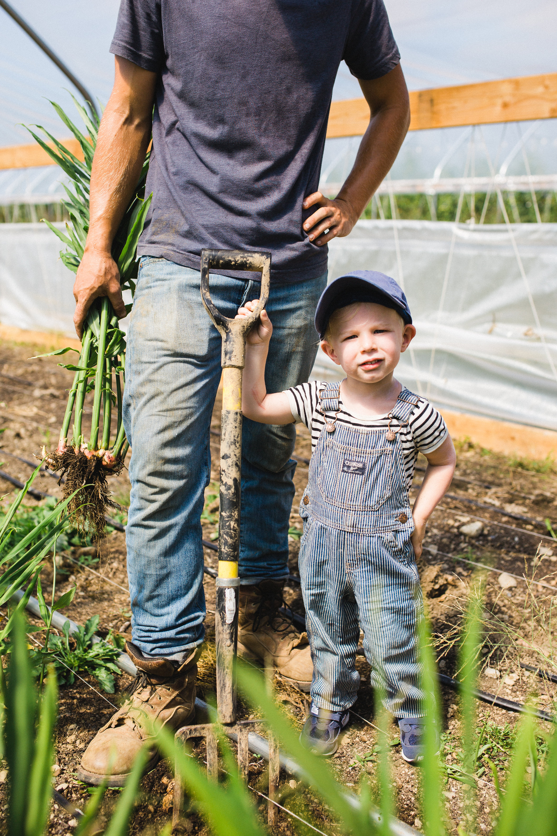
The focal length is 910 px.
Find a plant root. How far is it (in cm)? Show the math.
Position in the image: (85, 486)
Endpoints: (71, 446), (100, 538)
Size in pixels = √((100 − 71)² + (538 − 446)²) = 96 px
Physical size ≈ 20.2 cm
Depth = focal length × physical size ÷ size in pixels = 910 × 20.2 ÷ 96 = 191.5 cm
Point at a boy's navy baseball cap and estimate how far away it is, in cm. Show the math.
Position in the image: (360, 293)
Endpoints: (317, 302), (401, 289)
Size in pixels = √((401 − 317)² + (302 − 289)²) = 85 px
Physical size ≈ 15.4 cm
Depth = focal length × physical size ÷ size in pixels = 910 × 15.4 ÷ 85 = 164.9 cm
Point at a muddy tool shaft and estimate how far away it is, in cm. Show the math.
Position in the image: (231, 461)
Endpoints: (225, 721), (235, 250)
Size in pixels = √((235 − 225)² + (721 − 250)²) = 471 px
Physical size ≈ 82.2 cm
Depth = focal length × physical size ÷ size in pixels = 910 × 82.2 ÷ 471 = 158.8 cm
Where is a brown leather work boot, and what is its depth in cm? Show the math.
Position in the image: (139, 713)
Endpoints: (89, 783), (196, 648)
Size in pixels = √((196 − 89)² + (783 − 648)²) = 172 px
Physical size ≈ 31.7 cm
Depth = focal length × physical size ÷ size in pixels = 910 × 31.7 ÷ 172 = 167.7 cm
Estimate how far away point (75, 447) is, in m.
1.892
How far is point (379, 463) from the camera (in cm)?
163.2
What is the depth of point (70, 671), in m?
1.846
